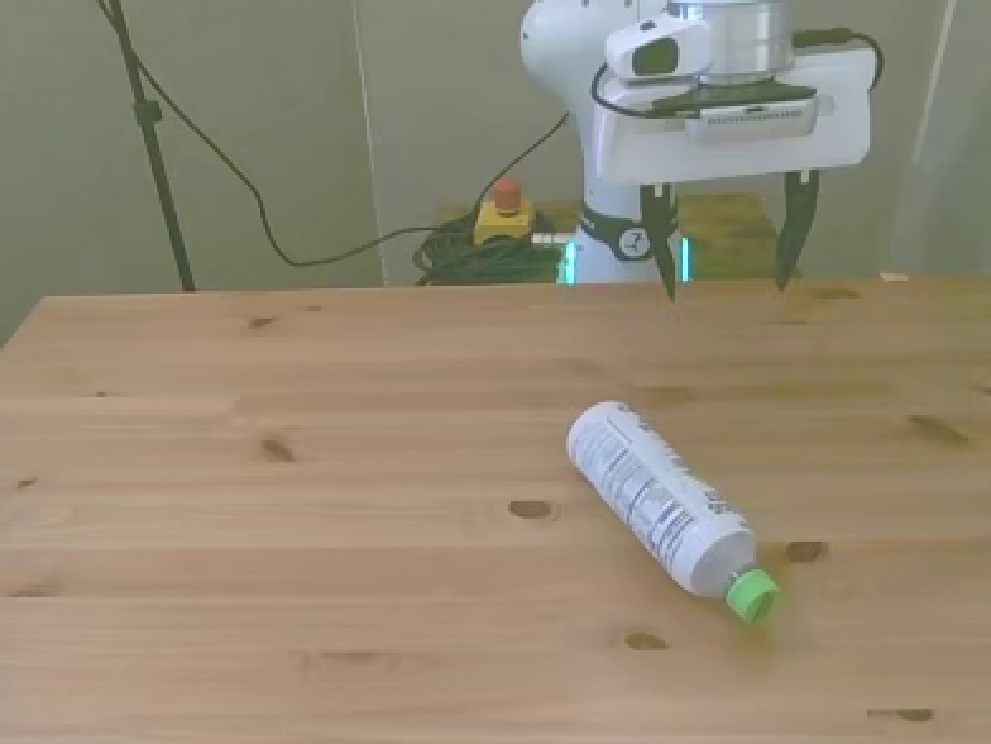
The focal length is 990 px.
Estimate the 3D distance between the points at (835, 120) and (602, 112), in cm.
16.6
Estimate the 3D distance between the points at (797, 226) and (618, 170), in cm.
14.6
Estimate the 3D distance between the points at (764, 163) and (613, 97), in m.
0.123
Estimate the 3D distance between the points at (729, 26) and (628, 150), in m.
0.108
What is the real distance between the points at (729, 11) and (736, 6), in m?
0.011
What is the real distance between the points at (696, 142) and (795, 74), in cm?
7.9
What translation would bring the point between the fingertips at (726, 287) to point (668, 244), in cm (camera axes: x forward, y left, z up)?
-2.8, 5.1, 3.0
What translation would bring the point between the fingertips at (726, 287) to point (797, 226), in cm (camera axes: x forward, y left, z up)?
-3.4, -4.5, 4.3
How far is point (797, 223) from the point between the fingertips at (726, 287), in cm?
7.2
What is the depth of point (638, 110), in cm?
69.2
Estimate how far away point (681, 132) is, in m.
0.700
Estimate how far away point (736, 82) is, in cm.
67.3
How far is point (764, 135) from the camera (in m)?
0.702
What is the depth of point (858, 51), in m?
0.689
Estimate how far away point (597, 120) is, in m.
0.699
